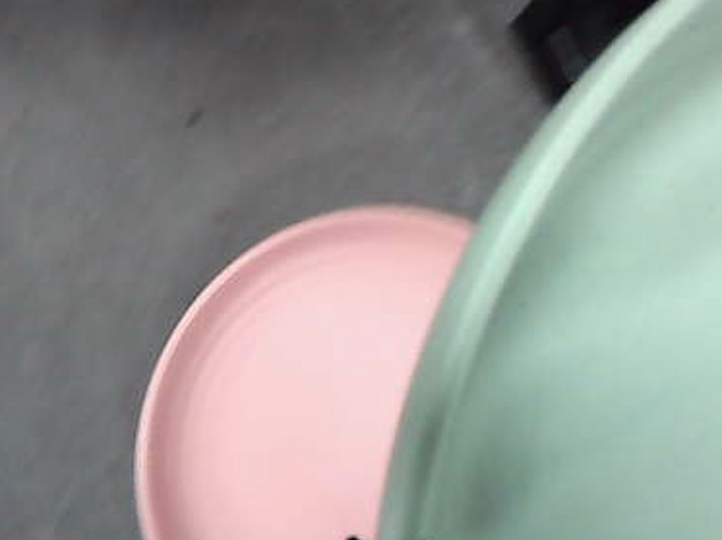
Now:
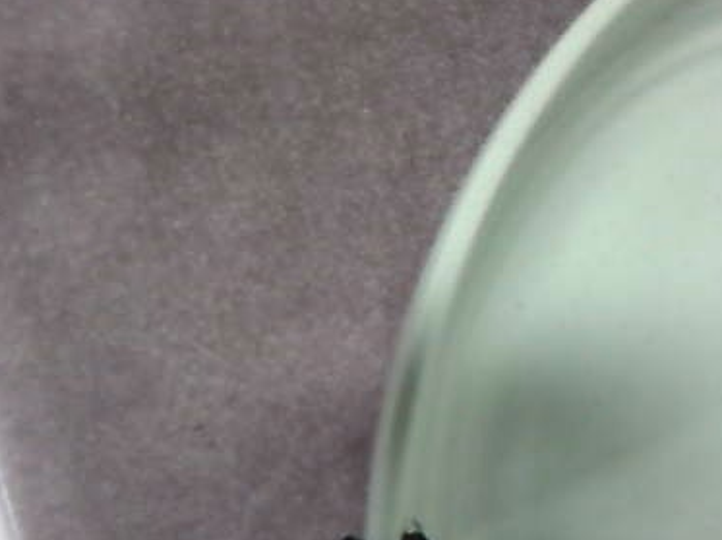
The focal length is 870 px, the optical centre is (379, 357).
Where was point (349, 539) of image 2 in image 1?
on the gripper
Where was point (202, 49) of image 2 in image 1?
out of view
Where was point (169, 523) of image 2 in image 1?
[8, 515]
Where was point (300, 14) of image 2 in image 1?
[46, 251]
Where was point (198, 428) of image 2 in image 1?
[17, 465]
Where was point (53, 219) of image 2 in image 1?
out of view
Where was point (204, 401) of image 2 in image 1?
[19, 451]
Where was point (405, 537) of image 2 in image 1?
on the gripper
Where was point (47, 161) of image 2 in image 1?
out of view
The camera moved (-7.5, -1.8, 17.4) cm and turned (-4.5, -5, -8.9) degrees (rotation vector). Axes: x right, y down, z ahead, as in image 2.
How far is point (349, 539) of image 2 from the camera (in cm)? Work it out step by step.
Match in image 1: it moves with the camera, so can't triangulate
Depth ~ 12.1 cm
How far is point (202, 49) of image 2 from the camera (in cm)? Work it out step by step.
Match in image 1: out of view, so can't triangulate
Depth ~ 16.7 cm
